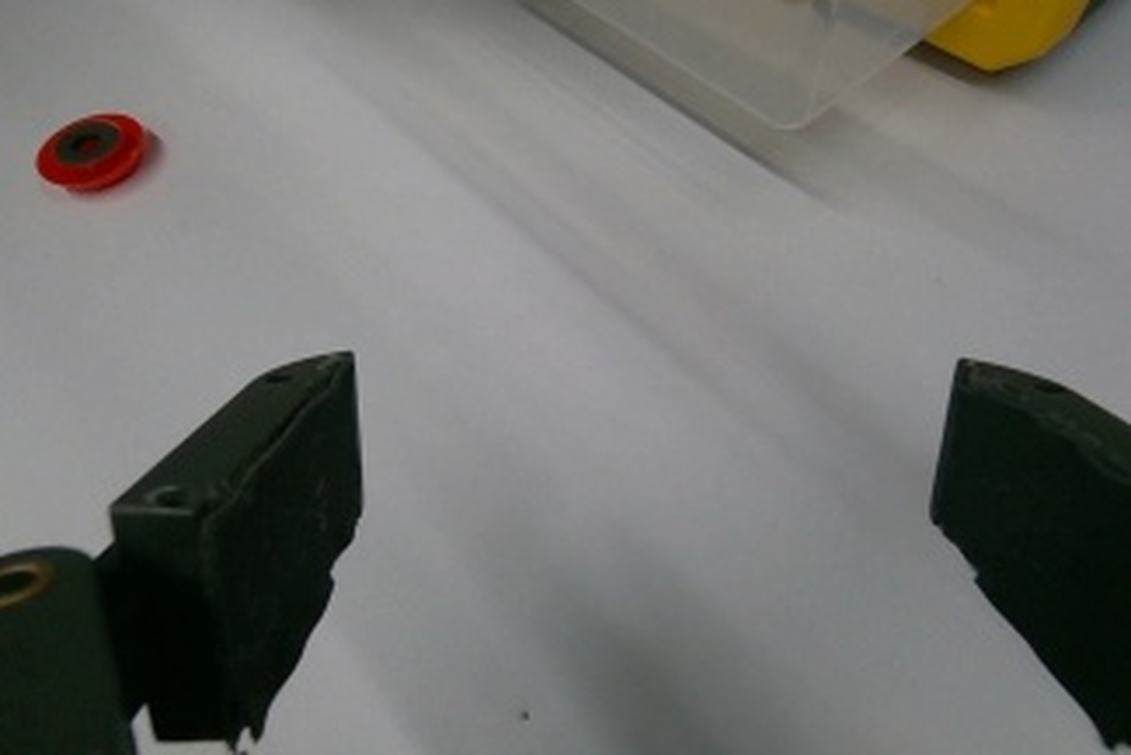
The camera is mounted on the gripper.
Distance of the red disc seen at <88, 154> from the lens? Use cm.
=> 21.3
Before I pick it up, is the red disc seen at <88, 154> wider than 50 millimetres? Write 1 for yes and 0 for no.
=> 0
